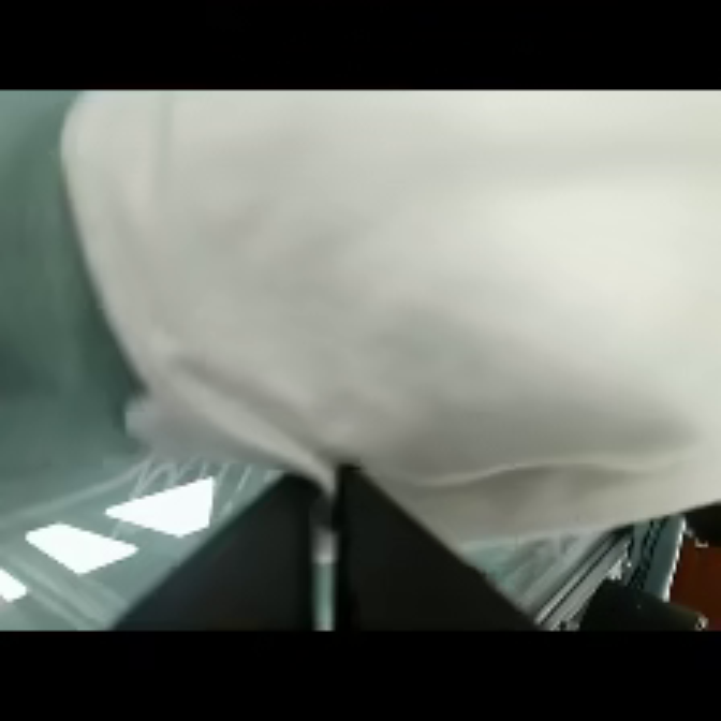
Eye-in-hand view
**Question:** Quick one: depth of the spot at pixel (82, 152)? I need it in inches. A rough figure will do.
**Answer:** 6 in

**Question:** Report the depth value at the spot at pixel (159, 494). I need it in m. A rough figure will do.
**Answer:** 0.18 m

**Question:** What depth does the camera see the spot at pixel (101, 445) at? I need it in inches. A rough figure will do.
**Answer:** 6 in

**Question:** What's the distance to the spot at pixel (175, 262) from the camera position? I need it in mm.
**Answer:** 162 mm

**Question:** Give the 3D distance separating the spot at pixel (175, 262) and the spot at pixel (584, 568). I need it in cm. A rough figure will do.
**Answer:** 47 cm

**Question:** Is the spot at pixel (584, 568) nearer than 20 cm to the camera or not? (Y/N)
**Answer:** N

